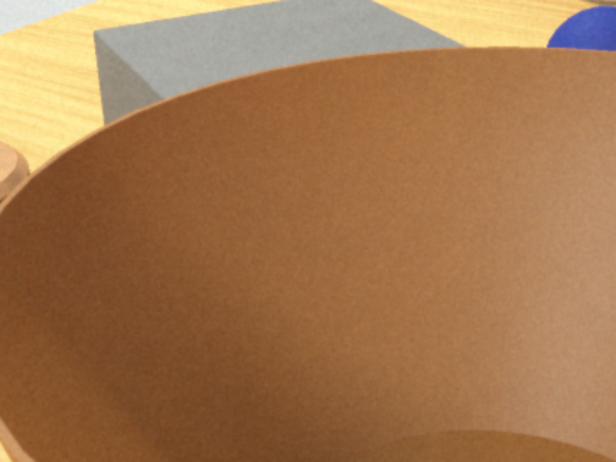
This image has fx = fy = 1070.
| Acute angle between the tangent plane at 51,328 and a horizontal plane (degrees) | 67 degrees |
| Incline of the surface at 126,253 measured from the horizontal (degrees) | 64 degrees |
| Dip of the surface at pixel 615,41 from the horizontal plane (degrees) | 48 degrees |
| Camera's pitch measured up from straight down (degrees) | 62 degrees |
